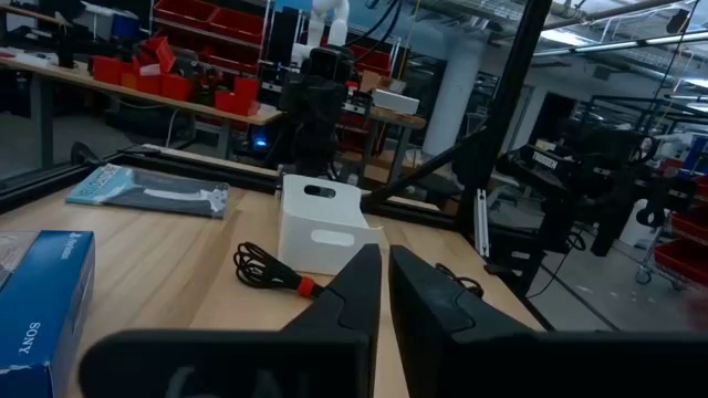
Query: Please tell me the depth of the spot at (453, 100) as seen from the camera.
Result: ~5.01 m
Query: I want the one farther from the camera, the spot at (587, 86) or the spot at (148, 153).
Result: The spot at (587, 86)
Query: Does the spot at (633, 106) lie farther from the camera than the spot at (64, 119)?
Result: Yes
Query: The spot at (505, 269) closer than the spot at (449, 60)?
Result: Yes
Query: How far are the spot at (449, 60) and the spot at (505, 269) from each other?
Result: ~4.90 m
